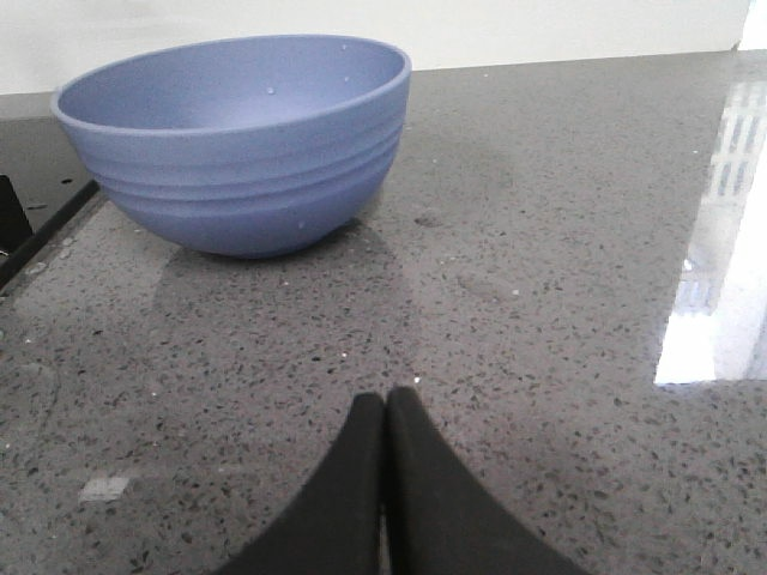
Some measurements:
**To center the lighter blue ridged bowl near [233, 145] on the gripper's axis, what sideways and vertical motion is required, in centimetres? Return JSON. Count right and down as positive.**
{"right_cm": -5.0, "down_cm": -4.3}

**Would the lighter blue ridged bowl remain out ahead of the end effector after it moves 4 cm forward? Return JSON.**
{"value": true}

